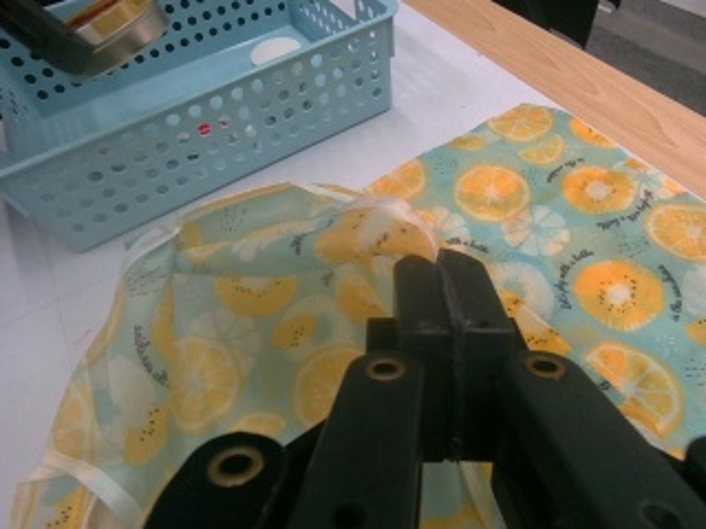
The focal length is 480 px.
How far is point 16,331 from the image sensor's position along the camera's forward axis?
32.4 centimetres

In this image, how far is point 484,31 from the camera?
1.596ft

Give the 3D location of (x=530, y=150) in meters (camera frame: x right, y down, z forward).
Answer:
(0.129, -0.083, 0.338)

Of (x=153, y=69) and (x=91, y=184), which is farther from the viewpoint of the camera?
(x=153, y=69)

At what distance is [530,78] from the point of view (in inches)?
16.94

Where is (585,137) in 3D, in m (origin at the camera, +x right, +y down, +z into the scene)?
(0.170, -0.093, 0.336)

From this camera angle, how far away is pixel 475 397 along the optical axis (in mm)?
80

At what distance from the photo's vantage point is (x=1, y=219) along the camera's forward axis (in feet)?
1.28

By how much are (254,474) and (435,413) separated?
3.5 cm

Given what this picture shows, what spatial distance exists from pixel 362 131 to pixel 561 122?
154 mm

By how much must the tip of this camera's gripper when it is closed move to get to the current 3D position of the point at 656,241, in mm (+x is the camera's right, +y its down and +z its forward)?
(164, -20, 161)

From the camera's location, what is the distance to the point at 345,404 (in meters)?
0.06

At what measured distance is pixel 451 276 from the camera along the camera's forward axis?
4.04 inches

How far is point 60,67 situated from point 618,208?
13.10 inches

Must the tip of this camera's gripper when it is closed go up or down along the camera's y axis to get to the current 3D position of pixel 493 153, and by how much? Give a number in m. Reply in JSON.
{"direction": "up", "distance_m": 0.088}

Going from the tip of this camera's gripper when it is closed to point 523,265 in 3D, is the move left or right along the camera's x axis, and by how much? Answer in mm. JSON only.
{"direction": "right", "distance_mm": 87}

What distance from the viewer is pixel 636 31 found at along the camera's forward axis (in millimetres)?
1478

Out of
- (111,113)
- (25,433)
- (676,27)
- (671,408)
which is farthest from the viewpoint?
(676,27)

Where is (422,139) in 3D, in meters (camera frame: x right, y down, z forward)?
(0.055, -0.098, 0.373)

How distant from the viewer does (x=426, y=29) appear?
466mm

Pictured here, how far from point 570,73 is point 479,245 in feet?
0.78

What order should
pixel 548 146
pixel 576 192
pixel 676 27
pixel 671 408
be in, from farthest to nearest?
1. pixel 676 27
2. pixel 548 146
3. pixel 576 192
4. pixel 671 408

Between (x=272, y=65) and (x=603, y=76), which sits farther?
(x=603, y=76)

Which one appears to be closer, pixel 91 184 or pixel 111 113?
pixel 91 184

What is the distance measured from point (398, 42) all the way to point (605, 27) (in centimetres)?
144.1

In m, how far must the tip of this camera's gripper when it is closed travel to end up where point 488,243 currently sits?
0.20

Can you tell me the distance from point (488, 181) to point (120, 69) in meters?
0.36
